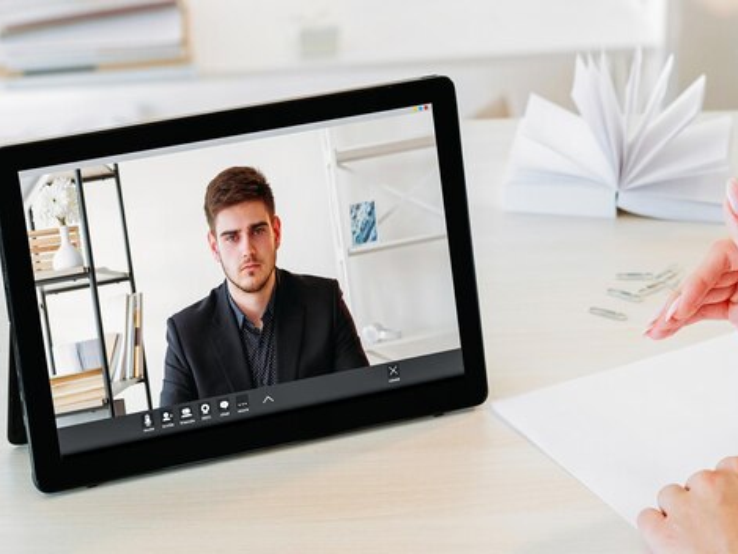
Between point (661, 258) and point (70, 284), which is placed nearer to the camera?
point (70, 284)

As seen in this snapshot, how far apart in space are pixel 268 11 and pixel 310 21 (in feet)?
0.49

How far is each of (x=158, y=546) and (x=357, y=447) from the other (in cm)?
18

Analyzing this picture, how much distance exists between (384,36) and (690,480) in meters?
2.03

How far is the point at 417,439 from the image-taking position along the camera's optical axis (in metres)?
1.03

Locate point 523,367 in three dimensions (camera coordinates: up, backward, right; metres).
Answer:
(-0.08, -1.14, 0.14)

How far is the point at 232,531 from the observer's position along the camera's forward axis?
933 mm

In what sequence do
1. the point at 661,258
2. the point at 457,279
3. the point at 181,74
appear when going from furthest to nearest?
the point at 181,74, the point at 661,258, the point at 457,279

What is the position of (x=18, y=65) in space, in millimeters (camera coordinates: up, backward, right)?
(451, -2796, -747)

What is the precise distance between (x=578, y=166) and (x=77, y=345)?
0.68m

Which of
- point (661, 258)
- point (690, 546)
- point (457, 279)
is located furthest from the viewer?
point (661, 258)

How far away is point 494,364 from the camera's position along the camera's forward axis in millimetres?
1147

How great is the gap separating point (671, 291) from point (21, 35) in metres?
1.93

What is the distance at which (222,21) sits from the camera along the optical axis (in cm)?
292

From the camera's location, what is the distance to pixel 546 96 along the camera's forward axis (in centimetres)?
270

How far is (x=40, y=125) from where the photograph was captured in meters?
2.77

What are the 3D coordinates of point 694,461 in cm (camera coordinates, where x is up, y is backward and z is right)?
(-14, -98, 25)

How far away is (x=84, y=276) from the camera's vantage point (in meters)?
0.96

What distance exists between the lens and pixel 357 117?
102cm

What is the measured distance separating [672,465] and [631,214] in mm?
529

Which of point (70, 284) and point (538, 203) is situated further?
point (538, 203)

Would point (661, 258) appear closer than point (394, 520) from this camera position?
No

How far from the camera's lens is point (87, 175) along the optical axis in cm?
98
